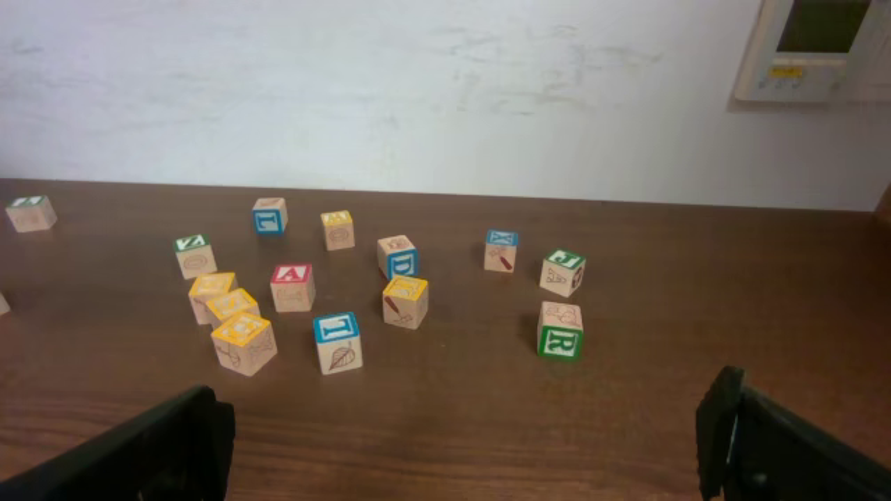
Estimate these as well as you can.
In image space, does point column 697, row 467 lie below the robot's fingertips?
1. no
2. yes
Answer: 2.
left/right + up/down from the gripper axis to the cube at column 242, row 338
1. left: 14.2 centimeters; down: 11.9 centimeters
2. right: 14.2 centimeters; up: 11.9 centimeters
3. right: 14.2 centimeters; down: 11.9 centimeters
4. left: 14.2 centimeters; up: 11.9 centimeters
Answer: 1.
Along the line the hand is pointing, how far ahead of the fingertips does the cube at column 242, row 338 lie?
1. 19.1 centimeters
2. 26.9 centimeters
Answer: 1.
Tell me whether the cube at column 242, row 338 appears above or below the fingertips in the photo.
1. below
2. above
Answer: 2.
